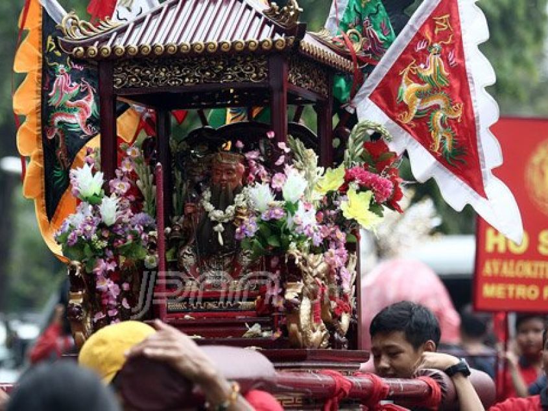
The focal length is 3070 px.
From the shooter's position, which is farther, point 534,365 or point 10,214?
point 10,214

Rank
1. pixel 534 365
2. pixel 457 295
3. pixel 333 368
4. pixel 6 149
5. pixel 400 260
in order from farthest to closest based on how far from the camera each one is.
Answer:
pixel 6 149, pixel 457 295, pixel 400 260, pixel 534 365, pixel 333 368

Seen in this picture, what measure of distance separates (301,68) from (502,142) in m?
7.69

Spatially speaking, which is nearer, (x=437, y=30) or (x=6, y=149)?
(x=437, y=30)

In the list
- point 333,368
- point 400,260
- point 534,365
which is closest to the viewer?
point 333,368

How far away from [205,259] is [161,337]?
5705 millimetres

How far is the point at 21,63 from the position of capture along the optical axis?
1678 centimetres

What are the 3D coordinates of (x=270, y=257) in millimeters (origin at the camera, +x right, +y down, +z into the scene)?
(-15, 234, 13735)

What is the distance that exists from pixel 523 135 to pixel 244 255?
789 centimetres

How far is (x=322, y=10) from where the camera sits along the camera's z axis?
2915 centimetres

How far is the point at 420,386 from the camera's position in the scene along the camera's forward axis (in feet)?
45.3

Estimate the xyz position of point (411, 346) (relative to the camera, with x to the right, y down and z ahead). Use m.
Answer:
(0.66, 0.68, 14.71)

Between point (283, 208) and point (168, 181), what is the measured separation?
1.94 m

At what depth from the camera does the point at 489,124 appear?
15496 millimetres

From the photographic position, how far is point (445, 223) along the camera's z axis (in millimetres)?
42120

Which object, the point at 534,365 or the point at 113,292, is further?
the point at 534,365

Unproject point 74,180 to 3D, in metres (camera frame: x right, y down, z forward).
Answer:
(-0.94, -0.12, 14.36)

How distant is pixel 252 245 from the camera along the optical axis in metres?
13.7

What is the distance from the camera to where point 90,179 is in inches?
558

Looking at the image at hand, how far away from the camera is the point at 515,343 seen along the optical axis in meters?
27.3

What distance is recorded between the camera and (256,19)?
14.0m

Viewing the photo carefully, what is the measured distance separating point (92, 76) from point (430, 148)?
2097 millimetres

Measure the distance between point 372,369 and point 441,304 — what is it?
70.1ft
